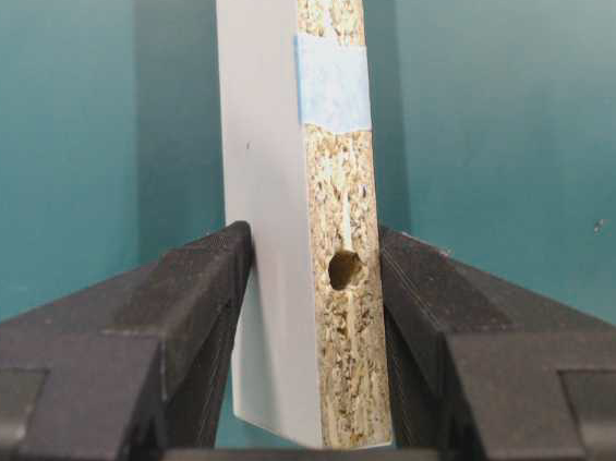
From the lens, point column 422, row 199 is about 18.3 centimeters away.
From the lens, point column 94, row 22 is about 17.1 centimeters away.
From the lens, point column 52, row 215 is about 17.2 centimeters away.
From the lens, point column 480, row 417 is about 6.8 centimeters away.
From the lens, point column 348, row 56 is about 13.4 centimeters away.
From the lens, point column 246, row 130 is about 15.7 centimeters away.
